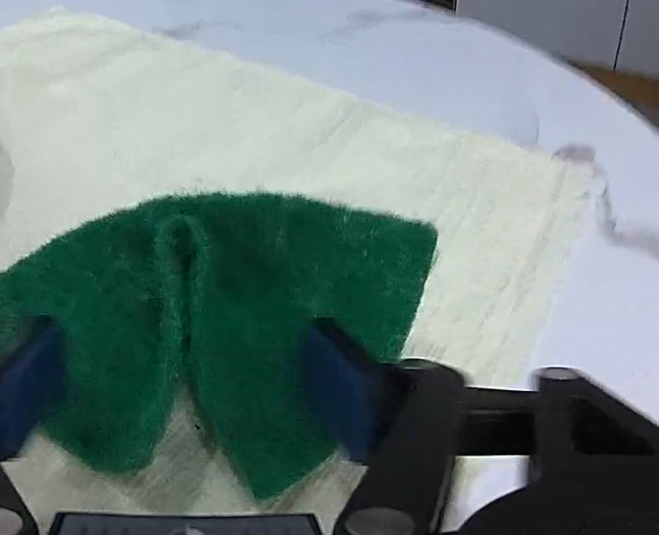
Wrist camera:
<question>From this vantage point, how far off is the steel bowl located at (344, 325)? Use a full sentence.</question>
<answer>I don't see the steel bowl anywhere in the frame.</answer>
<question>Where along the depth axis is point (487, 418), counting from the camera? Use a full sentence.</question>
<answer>In camera coordinates, point (487, 418) has a depth of 8.8 centimetres.</answer>
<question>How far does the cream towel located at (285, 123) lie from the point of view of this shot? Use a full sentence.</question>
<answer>The cream towel located at (285, 123) is at a depth of 32.3 centimetres.</answer>
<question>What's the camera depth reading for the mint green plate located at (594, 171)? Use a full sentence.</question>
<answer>I can't find the mint green plate in this picture.</answer>
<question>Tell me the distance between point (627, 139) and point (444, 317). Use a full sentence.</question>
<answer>Between point (627, 139) and point (444, 317), the distance is 14.2 centimetres.</answer>
